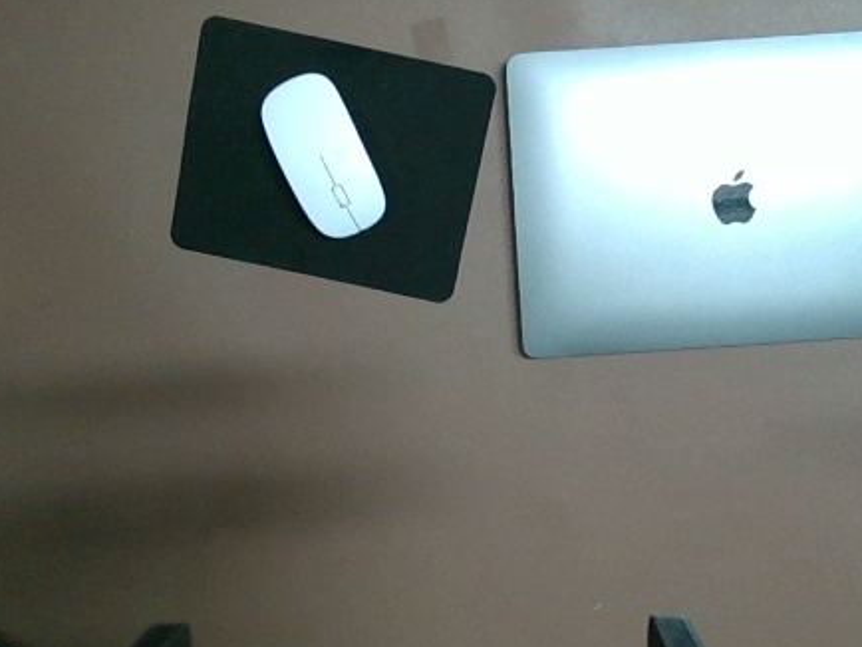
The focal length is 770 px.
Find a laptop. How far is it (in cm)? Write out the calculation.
Location: (729, 193)
Edge pixels: (726, 42), (745, 343)
Size in the image = √((745 − 726)² + (343 − 42)²) = 302 px
Actual size ≈ 20.9 cm
Depth = focal length × actual size ÷ size in the image = 770 × 20.9 ÷ 302 = 53.3 cm
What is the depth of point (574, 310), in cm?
55.2
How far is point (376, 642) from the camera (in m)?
0.604
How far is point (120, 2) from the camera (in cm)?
52.2
